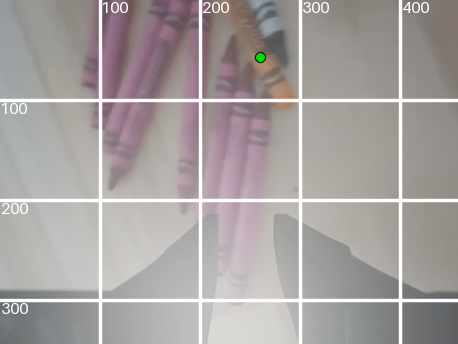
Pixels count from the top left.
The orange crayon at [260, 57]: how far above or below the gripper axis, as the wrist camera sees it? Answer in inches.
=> A correction of 2.3 inches up.
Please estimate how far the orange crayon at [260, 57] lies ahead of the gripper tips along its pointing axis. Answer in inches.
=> 1.3 inches from the fingertips.
